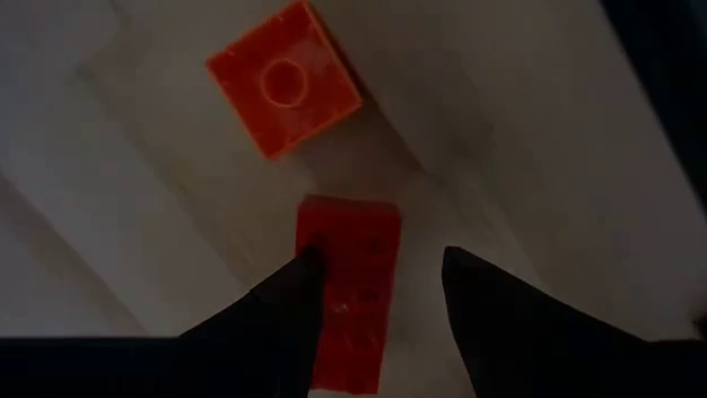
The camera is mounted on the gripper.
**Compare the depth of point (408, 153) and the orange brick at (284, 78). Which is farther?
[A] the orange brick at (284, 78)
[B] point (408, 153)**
[B] point (408, 153)

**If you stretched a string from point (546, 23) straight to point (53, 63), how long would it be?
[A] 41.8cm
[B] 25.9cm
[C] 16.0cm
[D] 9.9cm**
[C] 16.0cm

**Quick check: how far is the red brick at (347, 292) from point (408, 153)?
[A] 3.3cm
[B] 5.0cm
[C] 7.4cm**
[B] 5.0cm

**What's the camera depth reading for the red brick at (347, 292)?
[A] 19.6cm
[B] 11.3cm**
[B] 11.3cm

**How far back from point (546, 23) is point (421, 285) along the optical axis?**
2.3cm

